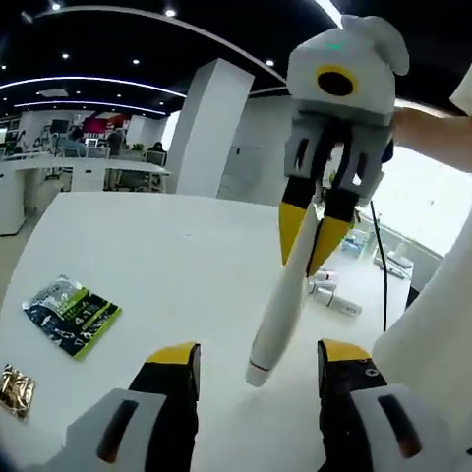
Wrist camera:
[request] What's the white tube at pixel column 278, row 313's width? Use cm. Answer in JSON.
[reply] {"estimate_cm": 2.4}
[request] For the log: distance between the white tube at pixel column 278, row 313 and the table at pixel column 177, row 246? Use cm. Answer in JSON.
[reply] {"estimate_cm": 43.2}
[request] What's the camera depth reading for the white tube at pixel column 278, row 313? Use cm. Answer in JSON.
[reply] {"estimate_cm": 15.3}
